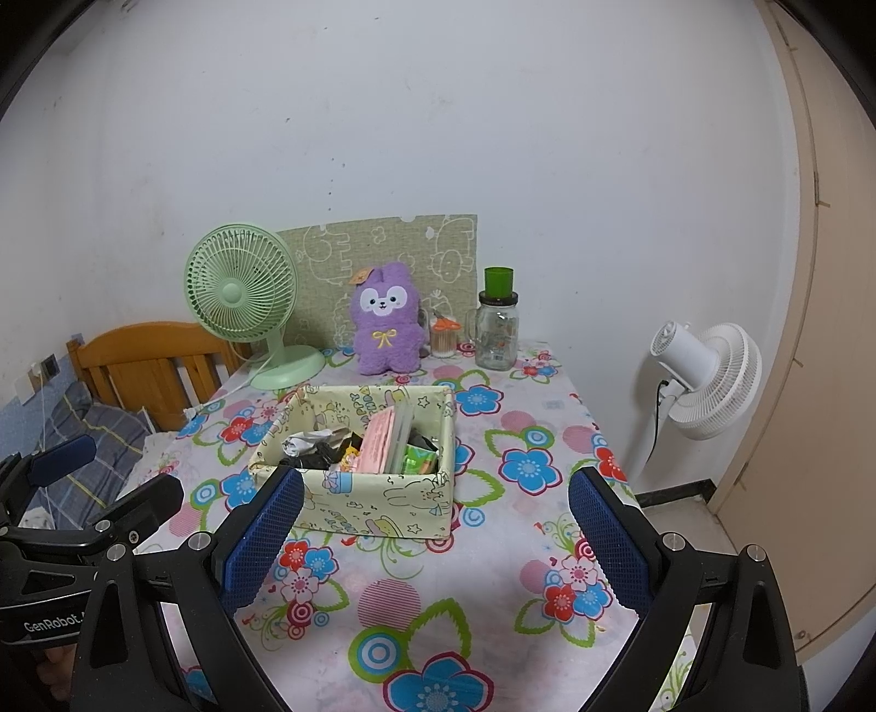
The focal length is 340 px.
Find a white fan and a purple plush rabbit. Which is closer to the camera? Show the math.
White fan: pixel (716, 367), depth ~ 54.0 cm
Purple plush rabbit: pixel (384, 305), depth ~ 61.5 cm
Depths: 54.0 < 61.5
Closer: white fan
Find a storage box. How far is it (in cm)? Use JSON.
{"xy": [348, 503], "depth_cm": 28.6}
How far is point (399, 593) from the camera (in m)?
0.26
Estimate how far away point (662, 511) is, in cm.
104.7
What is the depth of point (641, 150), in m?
0.52
